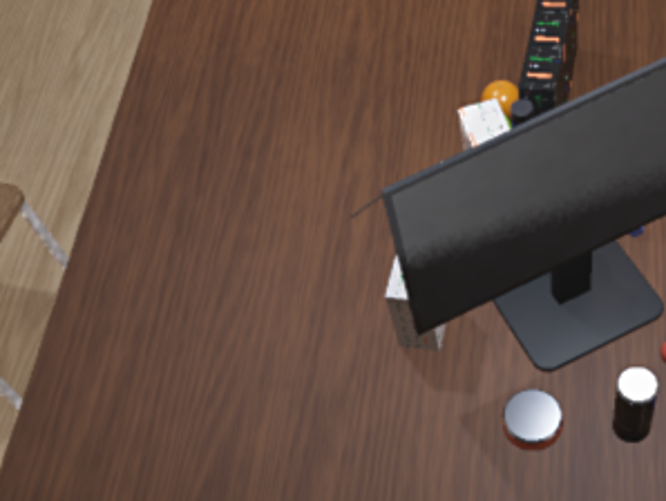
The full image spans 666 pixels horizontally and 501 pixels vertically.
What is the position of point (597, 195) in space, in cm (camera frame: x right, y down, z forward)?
(34.6, -7.2, 128.2)

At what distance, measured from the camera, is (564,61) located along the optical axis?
158.2 cm

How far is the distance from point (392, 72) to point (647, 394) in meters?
0.84

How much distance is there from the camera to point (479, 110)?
5.045 ft

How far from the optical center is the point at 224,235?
5.564ft

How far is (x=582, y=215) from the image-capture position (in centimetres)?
130.2

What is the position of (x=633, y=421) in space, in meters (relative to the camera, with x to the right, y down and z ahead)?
(0.401, 0.227, 1.280)

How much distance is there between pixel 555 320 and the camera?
146.6cm

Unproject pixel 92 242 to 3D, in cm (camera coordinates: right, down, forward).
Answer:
(-41.1, -1.1, 174.3)

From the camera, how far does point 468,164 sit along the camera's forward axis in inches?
44.38

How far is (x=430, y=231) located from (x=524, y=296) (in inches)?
14.49

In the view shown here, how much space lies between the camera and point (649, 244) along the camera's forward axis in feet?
4.99

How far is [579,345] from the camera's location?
143.4cm

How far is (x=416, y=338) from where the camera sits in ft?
4.82
